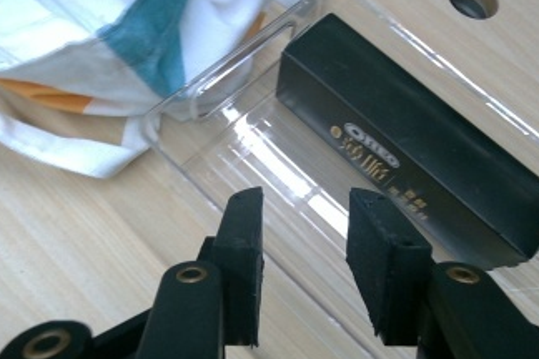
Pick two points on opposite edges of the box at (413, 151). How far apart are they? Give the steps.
Actual size ≈ 18.2 cm
Opposite edges: (285, 49), (537, 250)
Size in pixels = √((537 − 285)² + (250 − 49)²) = 322 px
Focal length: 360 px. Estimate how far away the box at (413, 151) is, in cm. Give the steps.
Distance from the camera = focal length × actual size ÷ size in pixels = 360 × 18.2 ÷ 322 = 20.3 cm
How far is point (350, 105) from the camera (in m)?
0.21
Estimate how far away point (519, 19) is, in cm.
33.5
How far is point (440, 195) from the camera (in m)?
0.21
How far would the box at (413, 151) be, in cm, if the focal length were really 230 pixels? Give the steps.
Distance from the camera = focal length × actual size ÷ size in pixels = 230 × 18.2 ÷ 322 = 13.0 cm
